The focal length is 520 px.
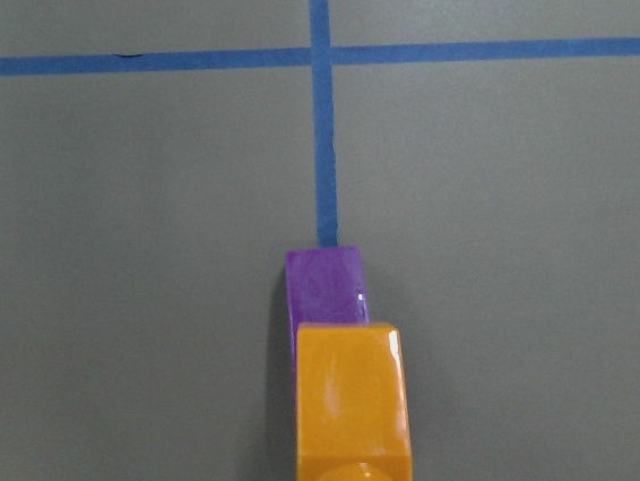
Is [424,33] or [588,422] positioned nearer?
[588,422]

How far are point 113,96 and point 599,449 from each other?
27.2cm

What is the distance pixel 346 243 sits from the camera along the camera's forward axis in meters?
0.240

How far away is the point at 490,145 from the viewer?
0.822ft

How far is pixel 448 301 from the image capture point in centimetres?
23.5

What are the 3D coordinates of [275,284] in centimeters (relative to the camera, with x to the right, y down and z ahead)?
(-2.0, 2.0, 23.5)

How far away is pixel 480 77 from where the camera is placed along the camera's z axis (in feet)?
0.846

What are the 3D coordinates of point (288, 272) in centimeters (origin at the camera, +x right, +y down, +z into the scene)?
(-1.3, 1.3, 21.5)

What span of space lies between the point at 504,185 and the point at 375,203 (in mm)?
61

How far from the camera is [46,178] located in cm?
24.5

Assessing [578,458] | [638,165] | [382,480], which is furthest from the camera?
[638,165]

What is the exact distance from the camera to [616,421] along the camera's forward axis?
0.741 feet

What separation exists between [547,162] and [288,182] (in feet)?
0.403

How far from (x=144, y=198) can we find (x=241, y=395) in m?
0.101

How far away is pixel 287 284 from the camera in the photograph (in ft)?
0.699

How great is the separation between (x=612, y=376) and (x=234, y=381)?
16.4 cm

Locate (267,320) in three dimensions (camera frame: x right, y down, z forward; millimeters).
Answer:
(-23, 36, 232)

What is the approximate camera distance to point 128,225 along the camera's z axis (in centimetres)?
24.0

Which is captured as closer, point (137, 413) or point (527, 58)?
point (137, 413)

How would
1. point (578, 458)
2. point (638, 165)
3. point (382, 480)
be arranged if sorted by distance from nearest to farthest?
1. point (382, 480)
2. point (578, 458)
3. point (638, 165)

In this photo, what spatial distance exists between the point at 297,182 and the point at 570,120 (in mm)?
135

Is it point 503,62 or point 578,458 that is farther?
point 503,62

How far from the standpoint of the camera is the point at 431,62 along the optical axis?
0.851 feet
